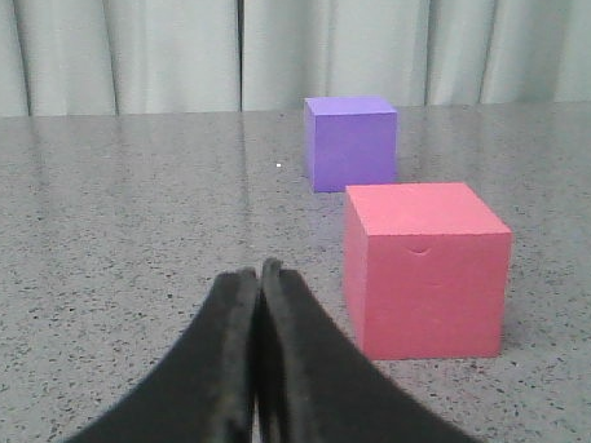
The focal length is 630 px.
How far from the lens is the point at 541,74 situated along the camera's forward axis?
75.0cm

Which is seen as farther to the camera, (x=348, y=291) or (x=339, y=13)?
(x=339, y=13)

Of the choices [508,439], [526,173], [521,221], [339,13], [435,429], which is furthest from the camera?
[339,13]

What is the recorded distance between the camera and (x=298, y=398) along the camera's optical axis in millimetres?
77

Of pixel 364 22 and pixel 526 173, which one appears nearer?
pixel 526 173

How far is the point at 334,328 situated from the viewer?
96 mm

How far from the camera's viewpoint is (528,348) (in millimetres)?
295

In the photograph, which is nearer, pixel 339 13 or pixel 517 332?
pixel 517 332

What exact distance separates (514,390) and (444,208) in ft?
0.256

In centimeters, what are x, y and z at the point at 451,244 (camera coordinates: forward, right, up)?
(26.2, 6.3, -0.9)

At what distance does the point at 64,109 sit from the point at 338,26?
318mm

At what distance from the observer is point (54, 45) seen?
65.9cm

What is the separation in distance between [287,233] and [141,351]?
0.466ft

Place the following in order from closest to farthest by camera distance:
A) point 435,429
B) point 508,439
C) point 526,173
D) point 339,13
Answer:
point 435,429 < point 508,439 < point 526,173 < point 339,13

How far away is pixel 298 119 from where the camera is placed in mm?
672

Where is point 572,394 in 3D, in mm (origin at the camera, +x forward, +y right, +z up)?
(267, 109, -68)

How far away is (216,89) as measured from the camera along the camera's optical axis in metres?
0.698

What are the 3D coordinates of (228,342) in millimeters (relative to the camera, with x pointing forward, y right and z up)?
(90, -9, -17)

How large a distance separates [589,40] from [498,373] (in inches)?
23.39

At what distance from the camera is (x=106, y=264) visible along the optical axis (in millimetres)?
365

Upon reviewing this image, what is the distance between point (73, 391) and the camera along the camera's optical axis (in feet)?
0.865

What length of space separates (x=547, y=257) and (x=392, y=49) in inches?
15.02
